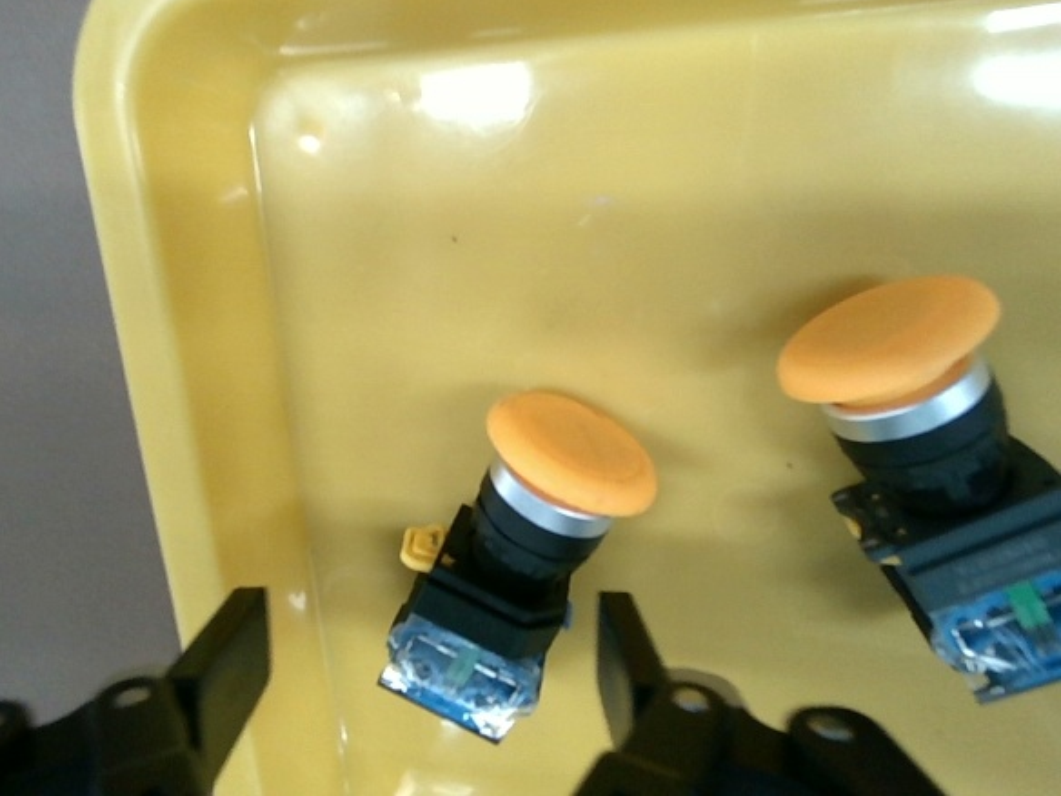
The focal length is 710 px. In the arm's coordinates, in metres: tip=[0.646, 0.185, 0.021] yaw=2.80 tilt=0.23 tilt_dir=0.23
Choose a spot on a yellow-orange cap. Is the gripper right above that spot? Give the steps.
Yellow-orange cap: pixel (565, 449)
Spot straight below the gripper: (437, 618)
Gap right in the image ~ 0.029 m
Gap up in the image ~ 0.044 m
Image right, in the arm's axes = (cos(yaw), sin(yaw)) = (cos(2.80), sin(2.80)) = (-0.942, 0.335)
Image up, in the arm's axes = (-sin(yaw), cos(yaw)) = (-0.335, -0.942)
Move = gap right * image right + gap up * image up = 0.029 * (-0.942, 0.335) + 0.044 * (-0.335, -0.942) = (-0.042, -0.032) m
Goal = tip + move = (0.646, 0.185) + (-0.042, -0.032) = (0.604, 0.153) m
Length of the move = sqrt((-0.042)**2 + (-0.032)**2) = 0.053 m
Lined up (within 0.02 m)? 0.053 >= 0.02, so no
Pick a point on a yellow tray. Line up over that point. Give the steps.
Yellow tray: pixel (416, 173)
Spot straight below the gripper: (437, 618)
Gap right in the image ~ -0.007 m
Gap up in the image ~ 0.101 m
Image right, in the arm's axes = (cos(yaw), sin(yaw)) = (cos(2.80), sin(2.80)) = (-0.942, 0.335)
Image up, in the arm's axes = (-sin(yaw), cos(yaw)) = (-0.335, -0.942)
Move = gap right * image right + gap up * image up = -0.007 * (-0.942, 0.335) + 0.101 * (-0.335, -0.942) = (-0.027, -0.097) m
Goal = tip + move = (0.646, 0.185) + (-0.027, -0.097) = (0.619, 0.088) m
Length of the move = sqrt((-0.027)**2 + (-0.097)**2) = 0.101 m
Lined up already (within 0.02 m)? 0.101 >= 0.02, so no
